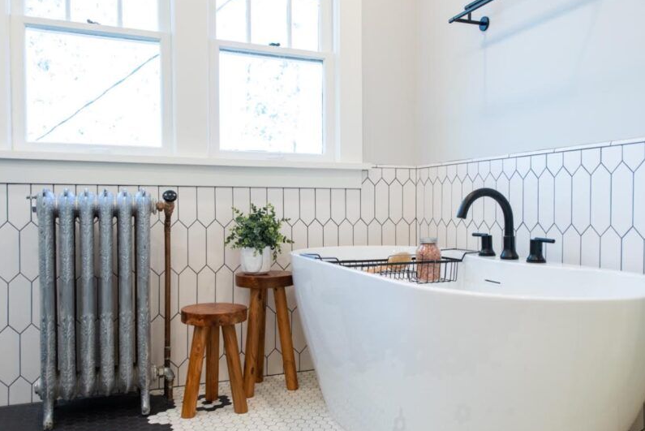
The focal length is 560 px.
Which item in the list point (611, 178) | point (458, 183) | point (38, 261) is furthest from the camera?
point (458, 183)

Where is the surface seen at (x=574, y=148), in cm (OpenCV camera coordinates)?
(87, -23, 192)

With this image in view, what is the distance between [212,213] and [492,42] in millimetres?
1398

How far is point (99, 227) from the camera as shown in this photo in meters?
2.10

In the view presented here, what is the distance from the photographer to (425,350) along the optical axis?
1344 millimetres

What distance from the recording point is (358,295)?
5.44 feet

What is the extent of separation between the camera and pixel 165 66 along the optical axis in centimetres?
250

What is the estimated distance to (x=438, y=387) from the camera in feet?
4.35

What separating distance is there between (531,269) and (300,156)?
4.32 ft

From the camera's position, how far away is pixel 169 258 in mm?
2321

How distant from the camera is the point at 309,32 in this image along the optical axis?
285 cm

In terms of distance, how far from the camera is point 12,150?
223 centimetres

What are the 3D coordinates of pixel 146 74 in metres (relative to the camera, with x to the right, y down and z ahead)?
(-0.77, -0.62, 2.52)

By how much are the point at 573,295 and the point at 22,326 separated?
2.04 meters

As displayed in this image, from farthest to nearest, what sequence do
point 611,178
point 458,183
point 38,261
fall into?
point 458,183
point 38,261
point 611,178

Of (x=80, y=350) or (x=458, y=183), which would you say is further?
(x=458, y=183)

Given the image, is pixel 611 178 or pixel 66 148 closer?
pixel 611 178

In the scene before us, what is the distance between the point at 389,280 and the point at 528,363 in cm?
43

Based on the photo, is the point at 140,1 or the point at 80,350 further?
the point at 140,1

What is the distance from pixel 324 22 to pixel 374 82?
0.38 meters

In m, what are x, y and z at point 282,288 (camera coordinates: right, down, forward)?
(-0.17, 0.32, 2.45)

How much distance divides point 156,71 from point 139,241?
33.0 inches

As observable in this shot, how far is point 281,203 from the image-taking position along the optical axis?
266cm
